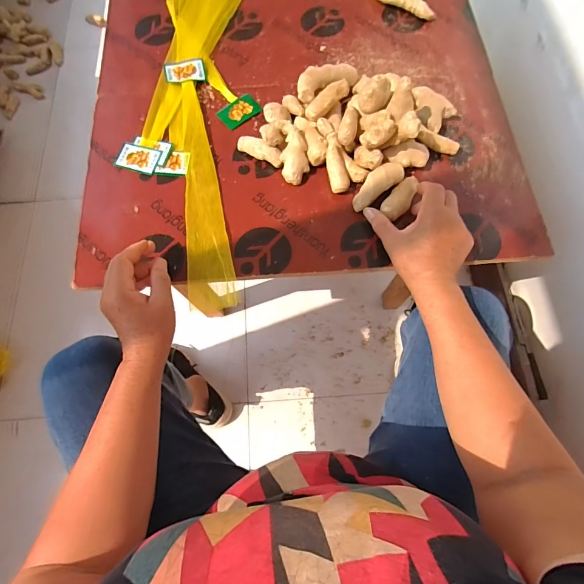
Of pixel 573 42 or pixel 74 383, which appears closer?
pixel 74 383

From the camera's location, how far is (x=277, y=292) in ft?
3.09

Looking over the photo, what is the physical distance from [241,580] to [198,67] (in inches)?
24.73

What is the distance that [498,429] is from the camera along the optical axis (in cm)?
32.1

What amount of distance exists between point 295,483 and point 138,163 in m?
0.46

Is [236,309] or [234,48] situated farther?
[236,309]

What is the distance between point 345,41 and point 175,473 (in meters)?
0.67

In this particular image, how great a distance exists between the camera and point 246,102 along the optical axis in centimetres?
53.5

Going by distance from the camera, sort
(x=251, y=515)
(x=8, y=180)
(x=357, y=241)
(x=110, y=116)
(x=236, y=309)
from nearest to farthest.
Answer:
(x=251, y=515), (x=357, y=241), (x=110, y=116), (x=236, y=309), (x=8, y=180)

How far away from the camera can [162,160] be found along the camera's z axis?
1.647 ft

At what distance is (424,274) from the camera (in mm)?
392

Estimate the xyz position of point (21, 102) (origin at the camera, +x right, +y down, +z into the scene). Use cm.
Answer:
(-90.6, -63.6, 119.0)

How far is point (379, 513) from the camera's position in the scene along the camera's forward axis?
235 mm

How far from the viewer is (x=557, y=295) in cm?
68.7

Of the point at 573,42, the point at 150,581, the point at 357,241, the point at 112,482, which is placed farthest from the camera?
the point at 573,42

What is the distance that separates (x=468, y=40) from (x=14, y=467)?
1.30 metres

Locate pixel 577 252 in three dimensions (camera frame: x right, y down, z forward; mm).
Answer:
(509, -70, 634)

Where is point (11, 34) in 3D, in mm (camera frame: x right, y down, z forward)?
(-1011, -926, 1279)

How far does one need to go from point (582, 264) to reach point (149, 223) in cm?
71.7

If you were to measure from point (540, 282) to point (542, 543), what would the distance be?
0.62 metres

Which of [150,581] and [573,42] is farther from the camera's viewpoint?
[573,42]

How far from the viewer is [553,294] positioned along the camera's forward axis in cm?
69.4

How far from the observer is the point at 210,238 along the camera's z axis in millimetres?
450
